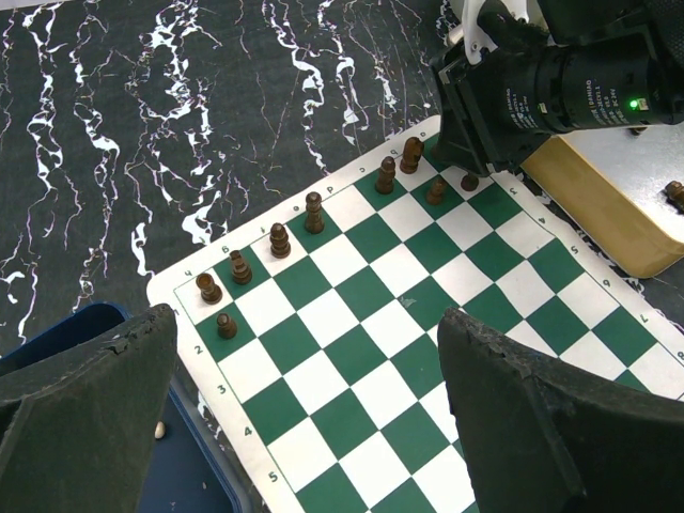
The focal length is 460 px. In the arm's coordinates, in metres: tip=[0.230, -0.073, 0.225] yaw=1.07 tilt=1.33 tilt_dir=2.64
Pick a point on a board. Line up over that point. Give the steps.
Board: at (323, 392)
Spot straight below the gripper: (309, 411)
Offset right in the image ~ 0.011 m
Offset up in the image ~ 0.014 m
Image right, in the arm's axes = (cos(yaw), sin(yaw)) = (cos(1.07), sin(1.07)) = (0.480, 0.877)
Image up, in the arm's axes = (-sin(yaw), cos(yaw)) = (-0.877, 0.480)
Move = offset right * image right + offset up * image up = 0.011 * (0.480, 0.877) + 0.014 * (-0.877, 0.480) = (-0.007, 0.016) m
Goal = tip + move = (0.230, -0.073) + (-0.007, 0.016) = (0.223, -0.057) m
Distance to move = sqrt((-0.007)**2 + 0.016**2) = 0.017 m
Lined up before the move (within 0.02 m)? 0.017 < 0.02, so yes
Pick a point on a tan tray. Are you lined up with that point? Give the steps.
Tan tray: at (637, 245)
Spot straight below the gripper: (309, 411)
Offset right in the image ~ 0.260 m
Offset up in the image ~ 0.119 m
Image right, in the arm's axes = (cos(yaw), sin(yaw)) = (cos(1.07), sin(1.07)) = (0.480, 0.877)
Image up, in the arm's axes = (-sin(yaw), cos(yaw)) = (-0.877, 0.480)
Move = offset right * image right + offset up * image up = 0.260 * (0.480, 0.877) + 0.119 * (-0.877, 0.480) = (0.020, 0.285) m
Goal = tip + move = (0.230, -0.073) + (0.020, 0.285) = (0.250, 0.212) m
Distance to move = sqrt(0.020**2 + 0.285**2) = 0.286 m
Lined up (within 0.02 m)? 0.286 >= 0.02, so no
